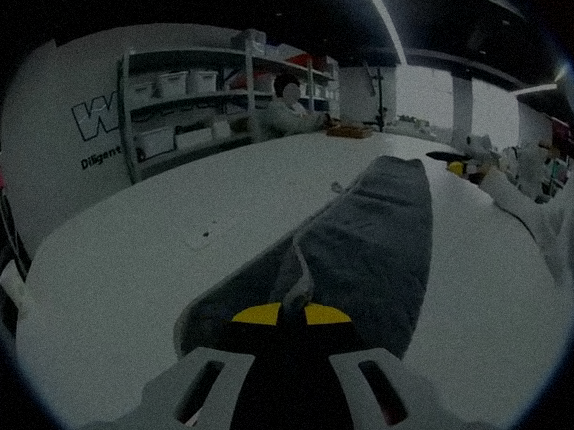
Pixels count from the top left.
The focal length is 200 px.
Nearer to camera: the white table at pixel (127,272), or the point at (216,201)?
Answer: the white table at pixel (127,272)
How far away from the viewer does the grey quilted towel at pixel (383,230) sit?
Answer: roughly 244 millimetres
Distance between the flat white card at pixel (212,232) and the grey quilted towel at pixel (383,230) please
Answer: roughly 241 millimetres
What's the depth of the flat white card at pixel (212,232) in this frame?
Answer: roughly 274 millimetres
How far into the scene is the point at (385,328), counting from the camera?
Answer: roughly 124 millimetres
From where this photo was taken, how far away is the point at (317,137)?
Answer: roughly 1192 millimetres
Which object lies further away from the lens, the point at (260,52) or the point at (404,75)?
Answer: the point at (404,75)
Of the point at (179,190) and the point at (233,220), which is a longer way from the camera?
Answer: the point at (179,190)
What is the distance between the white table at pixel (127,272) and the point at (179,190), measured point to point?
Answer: roughly 311 millimetres
